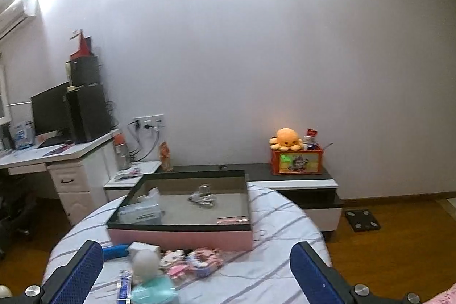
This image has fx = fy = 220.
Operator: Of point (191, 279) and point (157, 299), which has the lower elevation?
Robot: point (191, 279)
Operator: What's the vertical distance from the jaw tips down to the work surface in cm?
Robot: 19.7 centimeters
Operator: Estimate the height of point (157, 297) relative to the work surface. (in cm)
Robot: 2.4 centimeters
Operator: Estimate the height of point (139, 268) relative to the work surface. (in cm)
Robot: 4.7 centimeters
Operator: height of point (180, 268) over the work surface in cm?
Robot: 1.5 centimeters
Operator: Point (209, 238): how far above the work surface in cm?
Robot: 2.8 centimeters
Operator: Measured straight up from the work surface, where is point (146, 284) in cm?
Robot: 2.4 centimeters
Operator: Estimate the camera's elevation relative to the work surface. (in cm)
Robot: 28.6 centimeters
